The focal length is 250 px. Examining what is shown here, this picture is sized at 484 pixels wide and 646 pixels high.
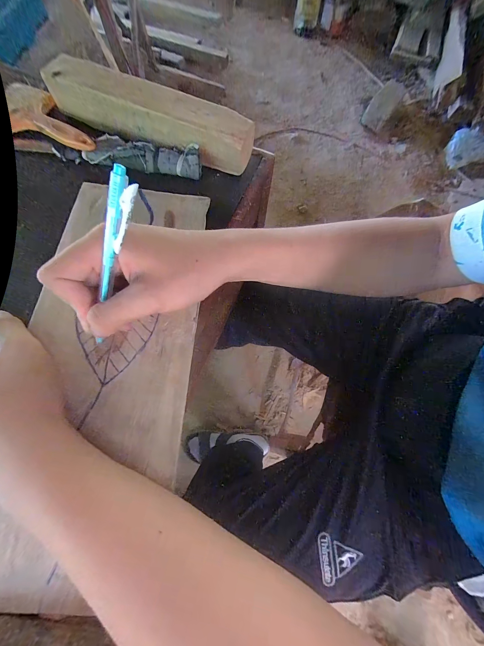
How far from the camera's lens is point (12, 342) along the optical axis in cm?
18.9

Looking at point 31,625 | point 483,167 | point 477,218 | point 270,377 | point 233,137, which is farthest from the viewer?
point 483,167

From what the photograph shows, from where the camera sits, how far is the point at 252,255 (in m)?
0.203

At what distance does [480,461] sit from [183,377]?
291 millimetres

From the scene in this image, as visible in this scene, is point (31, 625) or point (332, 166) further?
point (332, 166)

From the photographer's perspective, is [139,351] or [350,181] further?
[350,181]

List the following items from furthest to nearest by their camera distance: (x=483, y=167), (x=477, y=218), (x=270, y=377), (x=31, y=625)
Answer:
(x=483, y=167) > (x=270, y=377) > (x=477, y=218) > (x=31, y=625)

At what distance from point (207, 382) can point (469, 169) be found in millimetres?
1623

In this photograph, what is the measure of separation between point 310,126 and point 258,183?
140.6 centimetres

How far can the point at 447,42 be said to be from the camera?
4.223ft

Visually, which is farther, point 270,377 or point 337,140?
point 337,140

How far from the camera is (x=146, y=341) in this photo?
21.9 centimetres

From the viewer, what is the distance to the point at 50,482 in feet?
0.461

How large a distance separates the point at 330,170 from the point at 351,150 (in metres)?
0.224

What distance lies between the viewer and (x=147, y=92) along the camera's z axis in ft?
0.903

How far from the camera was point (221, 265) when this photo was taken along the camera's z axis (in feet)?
0.640

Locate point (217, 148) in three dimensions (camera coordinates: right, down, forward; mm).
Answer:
(-27, -194, 279)

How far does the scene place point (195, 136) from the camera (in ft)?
0.906

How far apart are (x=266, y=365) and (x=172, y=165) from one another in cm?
77.3

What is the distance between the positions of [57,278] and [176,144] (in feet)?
0.747

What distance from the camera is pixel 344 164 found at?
4.278 ft

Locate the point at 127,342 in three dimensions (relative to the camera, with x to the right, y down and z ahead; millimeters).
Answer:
(-98, 16, 215)

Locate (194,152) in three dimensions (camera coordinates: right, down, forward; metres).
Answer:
(-0.053, -0.190, 0.281)
